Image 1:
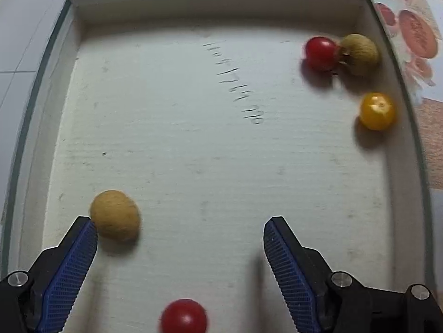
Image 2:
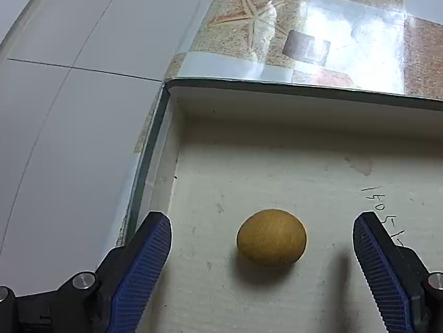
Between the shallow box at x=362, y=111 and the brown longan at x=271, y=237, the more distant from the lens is the shallow box.
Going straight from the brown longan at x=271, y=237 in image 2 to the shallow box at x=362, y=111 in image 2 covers 7 cm.
